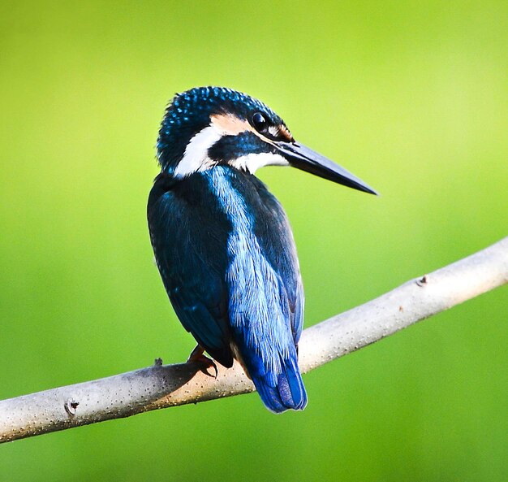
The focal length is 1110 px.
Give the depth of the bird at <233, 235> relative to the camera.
Approx. 40.4 centimeters.
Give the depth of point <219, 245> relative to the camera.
Approx. 40.2 centimeters.
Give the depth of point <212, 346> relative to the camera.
Approx. 38.9 centimeters.
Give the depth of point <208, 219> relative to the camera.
Approx. 41.1 centimeters.
